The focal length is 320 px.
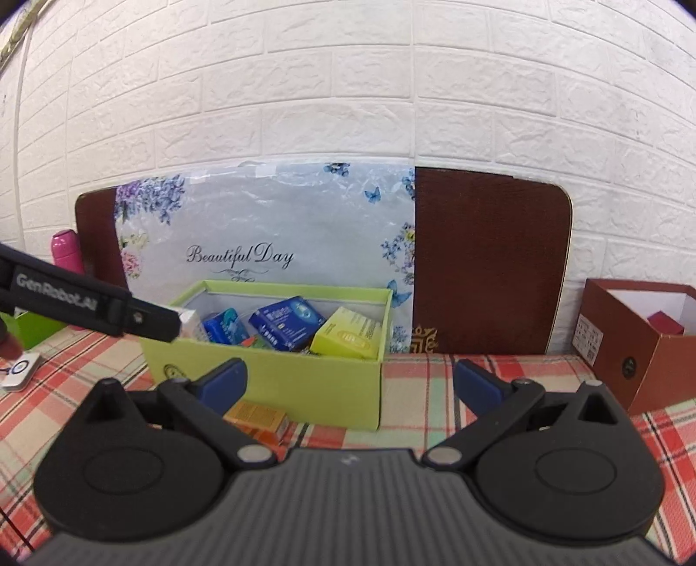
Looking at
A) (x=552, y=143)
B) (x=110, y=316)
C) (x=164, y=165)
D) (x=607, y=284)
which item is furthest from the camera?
(x=164, y=165)

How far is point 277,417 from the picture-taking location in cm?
29.0

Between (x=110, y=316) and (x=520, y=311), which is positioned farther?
(x=520, y=311)

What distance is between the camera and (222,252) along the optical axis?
1.423ft

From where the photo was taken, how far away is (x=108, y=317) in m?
0.098

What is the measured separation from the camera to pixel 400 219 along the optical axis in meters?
0.383

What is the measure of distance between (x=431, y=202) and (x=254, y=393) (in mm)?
293

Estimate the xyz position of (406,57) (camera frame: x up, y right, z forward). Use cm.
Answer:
(28.5, 7.2, 33.2)

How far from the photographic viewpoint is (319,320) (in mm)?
407

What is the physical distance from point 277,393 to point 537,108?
1.508ft

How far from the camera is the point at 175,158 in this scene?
42.3 cm

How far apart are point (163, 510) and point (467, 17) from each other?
0.499m

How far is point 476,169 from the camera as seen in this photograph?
37.0 centimetres

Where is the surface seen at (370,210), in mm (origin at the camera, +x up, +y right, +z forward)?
(88, 25, 384)

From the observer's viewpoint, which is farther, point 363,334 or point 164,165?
point 164,165

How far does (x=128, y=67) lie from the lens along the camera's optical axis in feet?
1.226

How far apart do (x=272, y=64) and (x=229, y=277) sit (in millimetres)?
310

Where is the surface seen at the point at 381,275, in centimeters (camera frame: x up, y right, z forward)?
(1.0, 4.0, 40.9)

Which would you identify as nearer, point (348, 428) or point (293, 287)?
point (348, 428)

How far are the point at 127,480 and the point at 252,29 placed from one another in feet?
1.661

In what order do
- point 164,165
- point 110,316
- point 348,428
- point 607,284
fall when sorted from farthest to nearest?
point 164,165, point 607,284, point 348,428, point 110,316

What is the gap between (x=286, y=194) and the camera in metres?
0.393

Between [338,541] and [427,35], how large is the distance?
1.517ft
